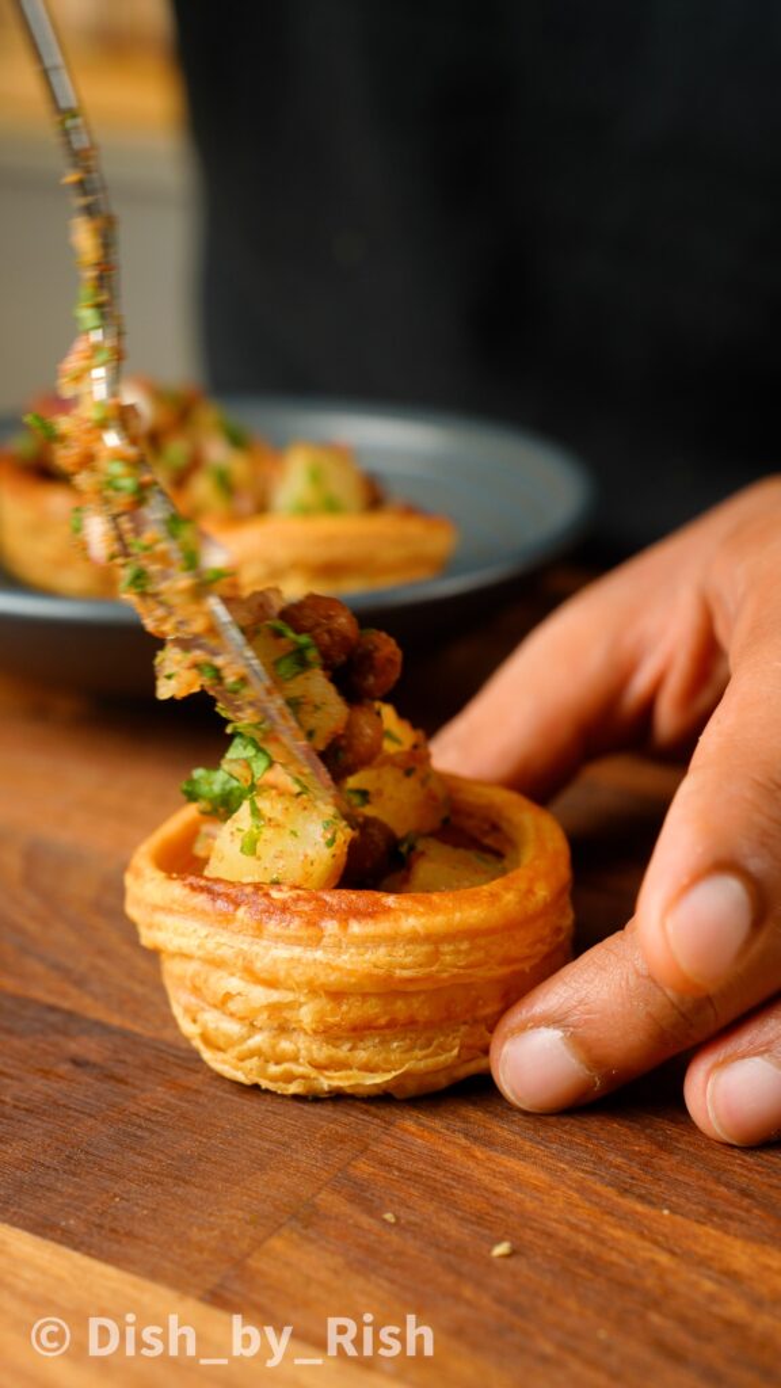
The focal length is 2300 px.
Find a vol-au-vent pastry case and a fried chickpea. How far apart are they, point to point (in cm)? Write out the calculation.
Vol-au-vent pastry case: pixel (343, 885), depth ≈ 32.2 cm
Fried chickpea: pixel (324, 626), depth ≈ 30.7 cm
Difference across the image ≈ 3.6 cm
Depth difference = 32.2 - 30.7 = 1.5 cm
Total distance = sqrt(difference across the image^2 + depth difference^2) = sqrt(3.6^2 + 1.5^2) = 3.9 cm
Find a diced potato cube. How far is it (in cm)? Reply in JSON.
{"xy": [282, 842], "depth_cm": 31.0}
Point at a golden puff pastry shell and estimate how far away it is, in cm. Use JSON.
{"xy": [355, 961], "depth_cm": 30.3}
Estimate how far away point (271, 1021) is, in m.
0.311
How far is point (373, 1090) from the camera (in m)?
0.314
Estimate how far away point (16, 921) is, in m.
0.372
